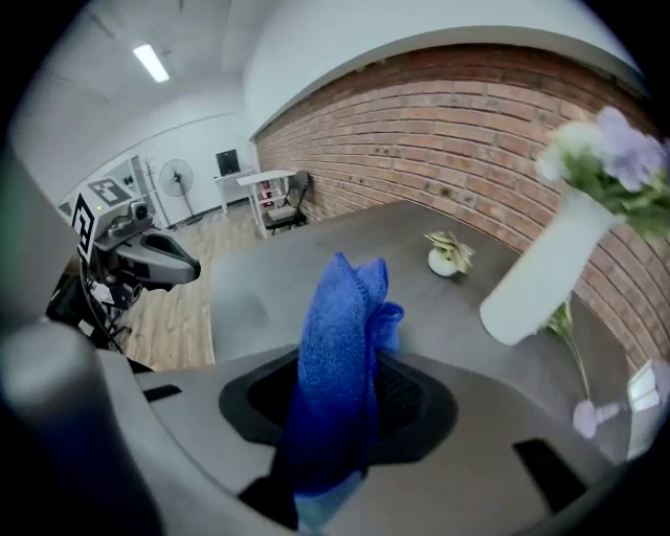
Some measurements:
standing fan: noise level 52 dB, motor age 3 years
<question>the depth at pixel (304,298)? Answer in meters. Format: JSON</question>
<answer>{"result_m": 0.263}</answer>
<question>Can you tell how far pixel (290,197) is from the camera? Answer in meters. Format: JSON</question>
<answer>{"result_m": 1.632}</answer>
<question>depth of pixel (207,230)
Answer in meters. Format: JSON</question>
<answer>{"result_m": 2.344}</answer>
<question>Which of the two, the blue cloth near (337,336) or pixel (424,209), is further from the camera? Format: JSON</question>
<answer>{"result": "pixel (424,209)"}</answer>
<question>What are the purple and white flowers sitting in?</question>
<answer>They are in a tall white vase.</answer>
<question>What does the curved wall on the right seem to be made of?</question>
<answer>It seems to be made of reddish-brown bricks.</answer>
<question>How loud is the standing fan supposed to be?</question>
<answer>52 dB</answer>
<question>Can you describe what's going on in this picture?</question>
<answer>A wide-angle view from a gripper shows a blue cloth held above a grey table, with a white vase of flowers, a small potted plant, a brick wall and another robotic device in the room.</answer>
